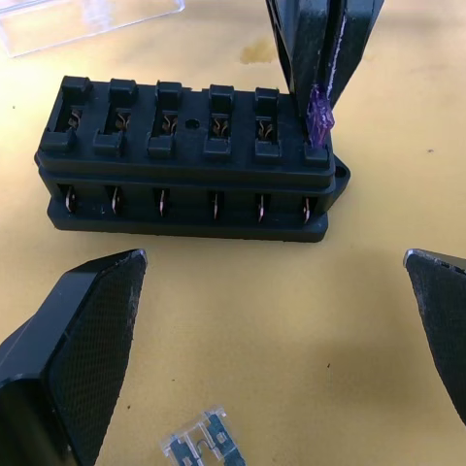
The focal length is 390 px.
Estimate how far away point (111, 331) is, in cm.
7.8
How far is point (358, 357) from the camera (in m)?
0.11
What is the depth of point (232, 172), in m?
0.11
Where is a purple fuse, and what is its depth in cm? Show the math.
Position in the image: (320, 121)
Endpoints: (320, 87), (320, 146)
Size in pixels = 146 - 87 = 59 px
Actual size ≈ 1.6 cm
Distance = focal length * actual size / size in pixels = 390 * 1.6 / 59 = 10.6 cm
